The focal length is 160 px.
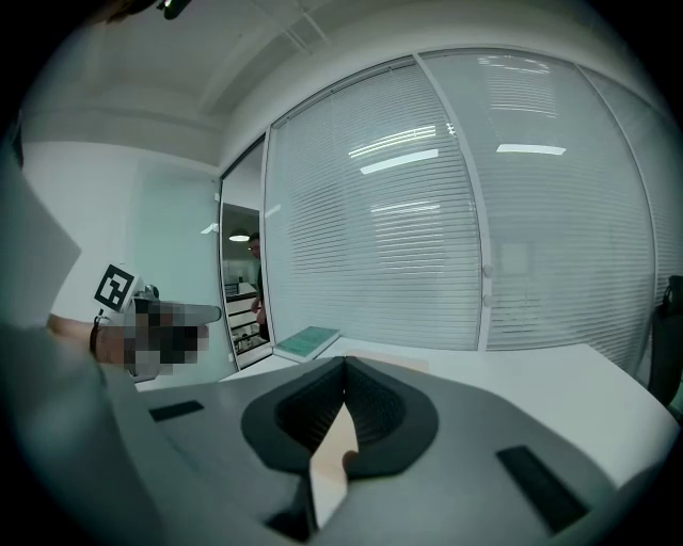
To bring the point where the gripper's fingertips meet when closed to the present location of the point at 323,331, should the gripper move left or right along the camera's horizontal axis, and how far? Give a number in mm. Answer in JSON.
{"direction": "left", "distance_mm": 79}

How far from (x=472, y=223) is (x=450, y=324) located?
0.361 metres

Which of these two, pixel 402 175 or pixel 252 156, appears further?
pixel 252 156

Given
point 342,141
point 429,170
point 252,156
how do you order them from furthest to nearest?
point 252,156, point 342,141, point 429,170

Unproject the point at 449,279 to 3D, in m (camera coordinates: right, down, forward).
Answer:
(0.370, 0.024, 0.500)

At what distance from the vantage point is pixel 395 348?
0.572 meters

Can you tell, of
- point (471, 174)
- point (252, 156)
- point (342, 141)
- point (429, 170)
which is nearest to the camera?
point (471, 174)

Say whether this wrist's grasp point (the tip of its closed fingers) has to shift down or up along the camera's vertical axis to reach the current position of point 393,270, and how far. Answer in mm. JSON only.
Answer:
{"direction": "up", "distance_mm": 63}

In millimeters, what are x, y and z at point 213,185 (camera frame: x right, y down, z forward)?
(-1401, -955, 1343)

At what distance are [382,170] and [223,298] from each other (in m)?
1.803

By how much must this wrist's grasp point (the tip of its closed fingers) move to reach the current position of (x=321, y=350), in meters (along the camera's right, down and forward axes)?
(-0.073, 0.237, 0.459)

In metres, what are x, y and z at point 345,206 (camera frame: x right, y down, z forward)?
(0.009, -0.297, 0.687)

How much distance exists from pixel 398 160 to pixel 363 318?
67.2 cm

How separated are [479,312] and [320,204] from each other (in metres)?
0.806

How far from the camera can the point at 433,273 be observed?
528 mm

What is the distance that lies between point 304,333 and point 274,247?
53.1 centimetres

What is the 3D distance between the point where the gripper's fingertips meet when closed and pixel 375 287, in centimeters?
54.8

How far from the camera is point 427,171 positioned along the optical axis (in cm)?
50.8

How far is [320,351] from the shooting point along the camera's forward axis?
0.562 metres

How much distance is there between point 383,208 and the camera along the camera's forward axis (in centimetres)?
60.5

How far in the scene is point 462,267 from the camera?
0.476 metres

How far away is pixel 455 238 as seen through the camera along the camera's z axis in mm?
484

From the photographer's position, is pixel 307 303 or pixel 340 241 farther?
pixel 307 303

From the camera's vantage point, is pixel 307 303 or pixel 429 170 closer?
pixel 429 170

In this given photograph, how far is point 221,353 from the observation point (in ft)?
4.508

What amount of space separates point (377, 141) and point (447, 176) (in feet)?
1.136

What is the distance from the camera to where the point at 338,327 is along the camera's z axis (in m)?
0.723
